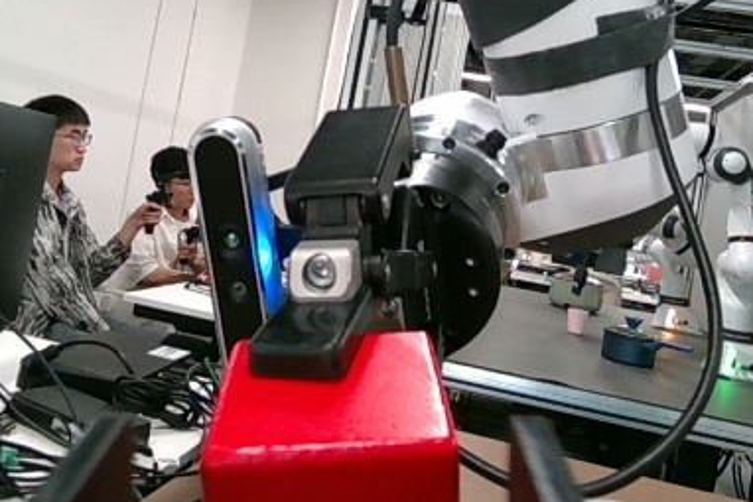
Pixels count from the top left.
Centering the tool tip on the red block near 330,479 calls for a sideways translation of 0.003 m to the right.
